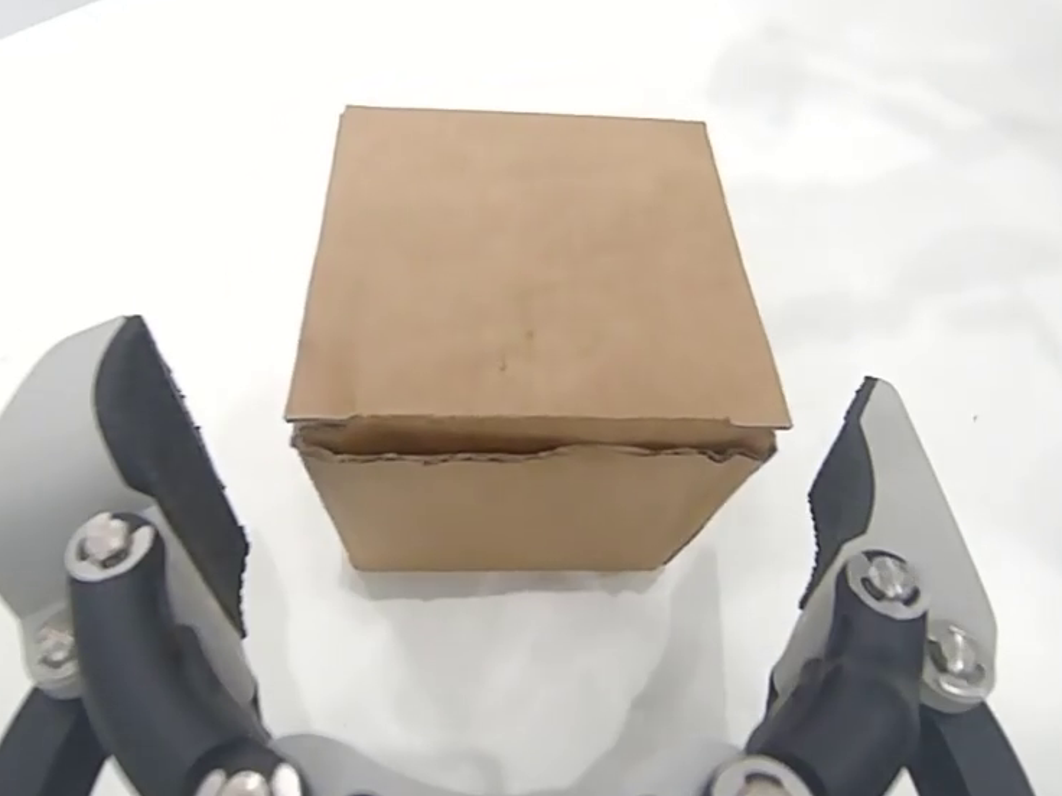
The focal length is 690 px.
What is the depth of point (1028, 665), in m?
0.177
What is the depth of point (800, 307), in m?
0.234
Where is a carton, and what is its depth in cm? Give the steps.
Location: (537, 371)
Endpoints: (300, 336), (769, 354)
Apparent size = sqrt((769 - 300)**2 + (354 - 336)**2) = 469 px
Physical size ~ 8.1 cm
Depth = focal length * physical size / apparent size = 690 * 8.1 / 469 = 11.9 cm
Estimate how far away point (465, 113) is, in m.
0.152
